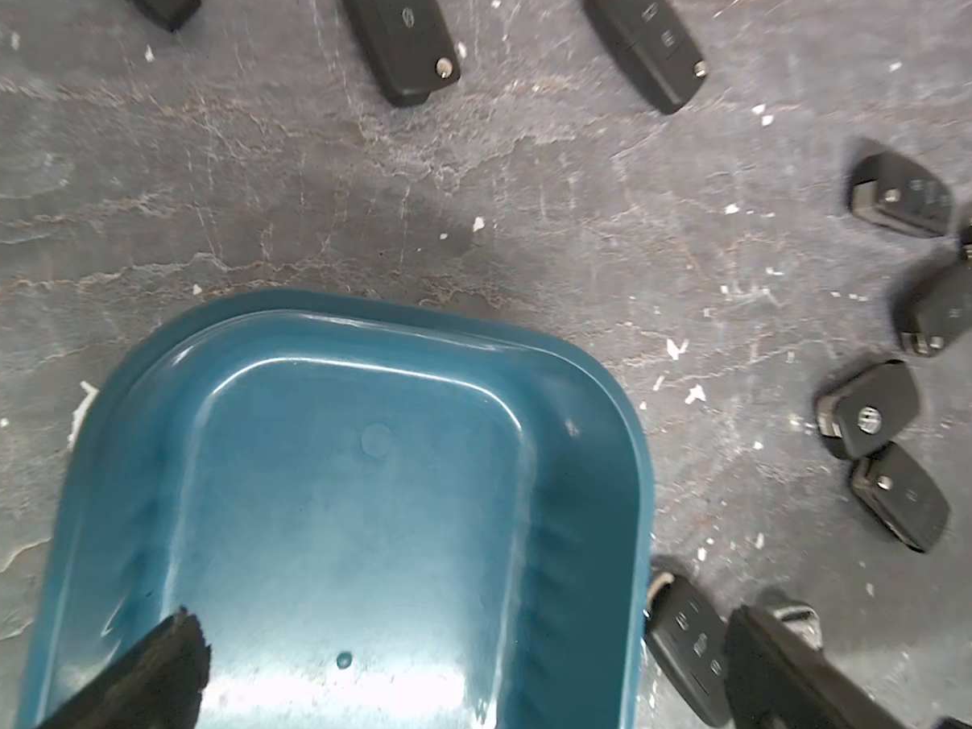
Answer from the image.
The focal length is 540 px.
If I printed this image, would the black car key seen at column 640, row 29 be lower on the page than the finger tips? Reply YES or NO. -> NO
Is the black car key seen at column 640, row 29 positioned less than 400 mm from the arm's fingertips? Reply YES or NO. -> YES
